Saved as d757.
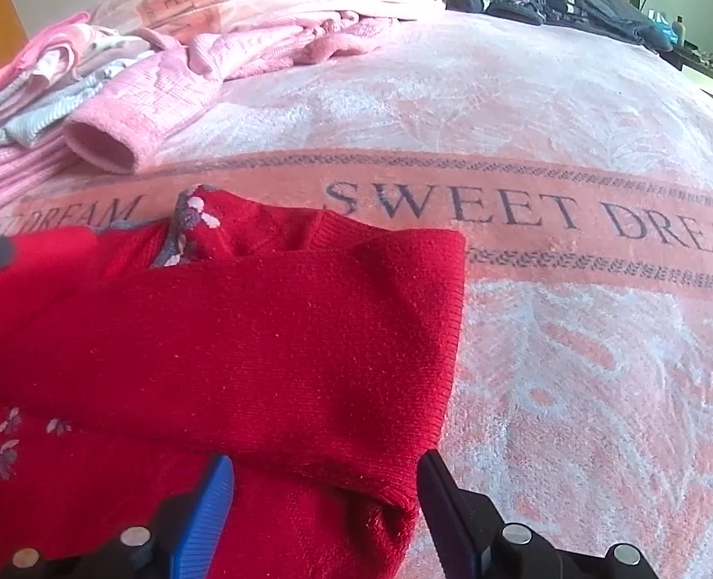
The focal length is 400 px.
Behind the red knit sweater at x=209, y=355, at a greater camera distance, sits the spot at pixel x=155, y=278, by 38 millimeters.
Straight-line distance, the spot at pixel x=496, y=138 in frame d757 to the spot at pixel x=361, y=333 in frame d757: 251 millimeters.
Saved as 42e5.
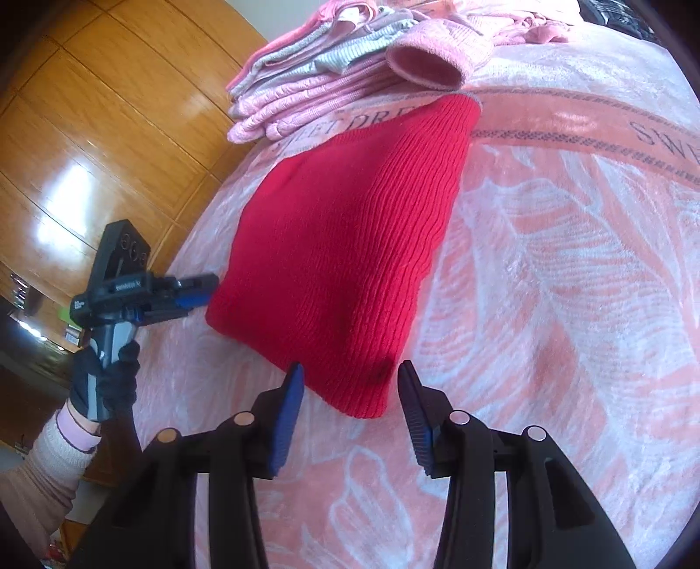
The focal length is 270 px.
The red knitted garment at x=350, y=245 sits 158 millimeters from the camera.
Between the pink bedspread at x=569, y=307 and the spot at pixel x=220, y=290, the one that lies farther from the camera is the spot at pixel x=220, y=290.
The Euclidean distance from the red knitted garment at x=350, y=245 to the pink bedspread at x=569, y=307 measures 131 millimeters.
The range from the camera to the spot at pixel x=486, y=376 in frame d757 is 180 millimeters.
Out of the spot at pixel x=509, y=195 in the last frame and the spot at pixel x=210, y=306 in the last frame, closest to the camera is the spot at pixel x=509, y=195 in the last frame.
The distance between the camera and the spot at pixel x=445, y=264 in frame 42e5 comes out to 161 millimeters.
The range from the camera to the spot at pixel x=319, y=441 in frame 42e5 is 153 millimeters.
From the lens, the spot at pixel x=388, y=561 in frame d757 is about 124 millimeters away.
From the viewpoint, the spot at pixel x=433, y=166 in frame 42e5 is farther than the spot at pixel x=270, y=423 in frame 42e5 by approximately 76 millimeters.
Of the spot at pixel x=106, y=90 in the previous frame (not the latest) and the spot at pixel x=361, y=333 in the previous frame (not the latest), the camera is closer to the spot at pixel x=361, y=333 in the previous frame (not the latest).
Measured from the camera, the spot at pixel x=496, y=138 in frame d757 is 329 millimeters away.
